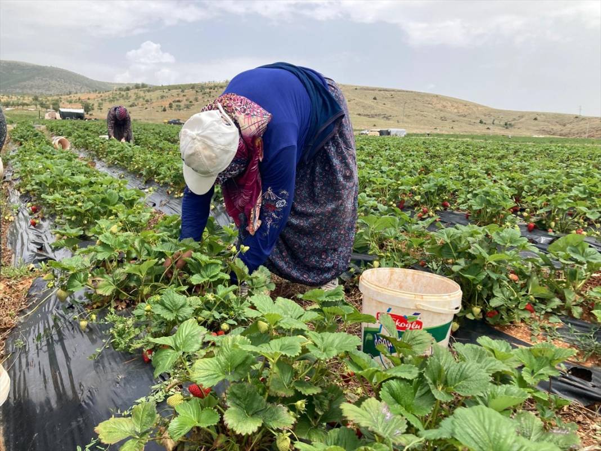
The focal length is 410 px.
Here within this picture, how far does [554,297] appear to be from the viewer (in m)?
2.57

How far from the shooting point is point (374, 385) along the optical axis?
4.14ft

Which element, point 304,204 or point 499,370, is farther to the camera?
point 304,204

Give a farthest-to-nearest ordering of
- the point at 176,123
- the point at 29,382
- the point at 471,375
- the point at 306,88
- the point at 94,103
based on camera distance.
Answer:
the point at 94,103, the point at 176,123, the point at 306,88, the point at 29,382, the point at 471,375

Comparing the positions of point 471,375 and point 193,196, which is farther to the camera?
point 193,196

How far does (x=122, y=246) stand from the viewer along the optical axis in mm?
2475

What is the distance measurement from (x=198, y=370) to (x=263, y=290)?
96 centimetres

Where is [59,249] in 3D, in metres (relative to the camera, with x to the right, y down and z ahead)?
(-2.20, 0.22, 3.70)

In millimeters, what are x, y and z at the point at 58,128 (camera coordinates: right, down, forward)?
(-10556, -4242, 17719)

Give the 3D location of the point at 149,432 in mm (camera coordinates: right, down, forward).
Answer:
(-517, 707, 1393)

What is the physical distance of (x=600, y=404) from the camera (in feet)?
6.11

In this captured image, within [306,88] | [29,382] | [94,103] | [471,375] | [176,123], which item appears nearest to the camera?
[471,375]

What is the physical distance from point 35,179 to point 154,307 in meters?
4.31

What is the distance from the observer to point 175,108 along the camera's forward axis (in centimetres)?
5753

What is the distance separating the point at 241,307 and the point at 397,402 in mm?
1115

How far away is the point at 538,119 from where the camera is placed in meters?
73.7

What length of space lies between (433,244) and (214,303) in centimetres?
165

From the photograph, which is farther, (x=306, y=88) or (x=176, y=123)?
(x=176, y=123)

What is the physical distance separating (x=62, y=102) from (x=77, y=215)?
71310 mm

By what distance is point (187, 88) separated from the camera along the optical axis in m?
74.0

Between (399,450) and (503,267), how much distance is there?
5.94 feet

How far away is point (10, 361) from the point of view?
85.6 inches

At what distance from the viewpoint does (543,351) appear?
4.45ft
